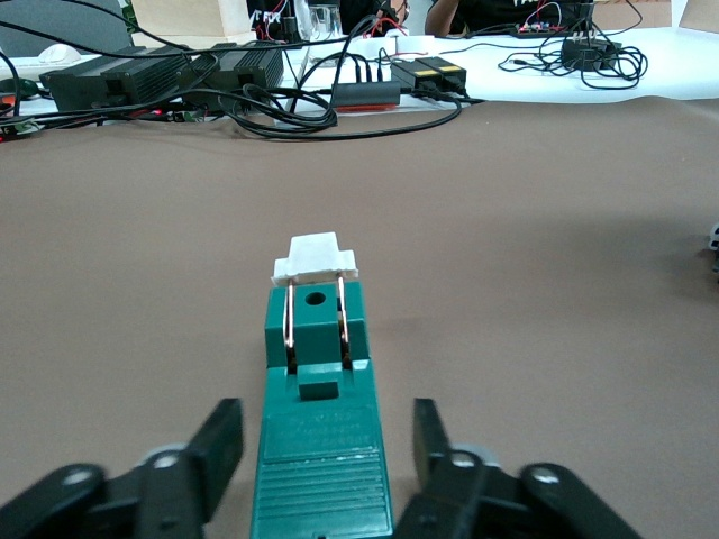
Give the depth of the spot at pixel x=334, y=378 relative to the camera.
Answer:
16.1 centimeters
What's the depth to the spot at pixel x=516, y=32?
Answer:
108.6 centimeters
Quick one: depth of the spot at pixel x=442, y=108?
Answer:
57.3 centimeters
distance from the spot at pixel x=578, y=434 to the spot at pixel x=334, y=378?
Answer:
10.6 centimeters
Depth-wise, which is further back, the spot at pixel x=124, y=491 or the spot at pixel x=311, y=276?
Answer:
the spot at pixel x=311, y=276
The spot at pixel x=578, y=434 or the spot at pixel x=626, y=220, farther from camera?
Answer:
the spot at pixel x=626, y=220
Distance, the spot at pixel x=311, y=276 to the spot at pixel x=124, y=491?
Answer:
11.0 centimeters
